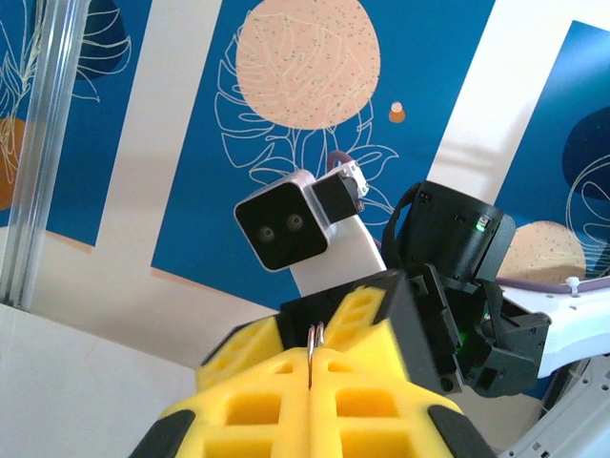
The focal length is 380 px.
Say the depth of point (294, 260).
Answer: roughly 19.4 centimeters
Give the depth of point (17, 250) relative to the camera.
Answer: roughly 67.6 centimeters
How far away from the viewer does point (10, 290) sit?
Answer: roughly 68.8 centimeters
What's the z-distance of point (28, 150) from the camera?
Answer: roughly 63.6 centimeters
What's the distance from my viewpoint to point (595, 149)?
Answer: roughly 61.0 centimeters
